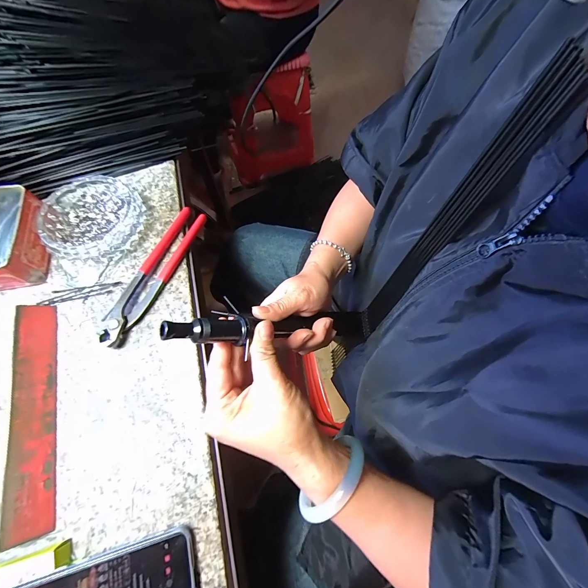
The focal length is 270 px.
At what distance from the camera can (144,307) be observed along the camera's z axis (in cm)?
32.3

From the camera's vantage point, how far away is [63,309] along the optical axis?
33.1 cm

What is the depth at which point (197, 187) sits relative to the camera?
3.721 feet

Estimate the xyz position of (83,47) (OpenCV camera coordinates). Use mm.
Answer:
(-295, -344, 383)

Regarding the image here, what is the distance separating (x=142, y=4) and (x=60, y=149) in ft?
1.04

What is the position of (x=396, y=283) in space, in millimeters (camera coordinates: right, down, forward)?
(112, -12, 301)

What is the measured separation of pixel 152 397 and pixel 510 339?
326 mm

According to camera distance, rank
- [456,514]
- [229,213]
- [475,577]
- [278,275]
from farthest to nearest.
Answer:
[229,213], [278,275], [456,514], [475,577]

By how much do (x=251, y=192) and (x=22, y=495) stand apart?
4.257ft

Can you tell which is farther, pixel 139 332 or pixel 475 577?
pixel 139 332

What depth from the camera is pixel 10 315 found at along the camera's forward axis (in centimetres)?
33.4

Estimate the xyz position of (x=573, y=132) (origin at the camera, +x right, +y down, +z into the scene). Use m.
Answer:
(0.143, -0.083, 0.143)

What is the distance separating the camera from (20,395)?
0.892ft

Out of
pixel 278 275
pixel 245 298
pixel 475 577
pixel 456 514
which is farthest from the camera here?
pixel 245 298

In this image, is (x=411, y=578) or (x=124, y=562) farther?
(x=124, y=562)

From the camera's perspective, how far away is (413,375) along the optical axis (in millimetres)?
219

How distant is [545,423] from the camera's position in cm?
13.4

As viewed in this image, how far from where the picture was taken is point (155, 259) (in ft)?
1.14

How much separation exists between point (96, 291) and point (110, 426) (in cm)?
16.3

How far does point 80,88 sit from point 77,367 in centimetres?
37.1

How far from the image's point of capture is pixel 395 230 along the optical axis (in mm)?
283

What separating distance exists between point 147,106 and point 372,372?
17.55 inches

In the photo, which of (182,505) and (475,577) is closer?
(475,577)
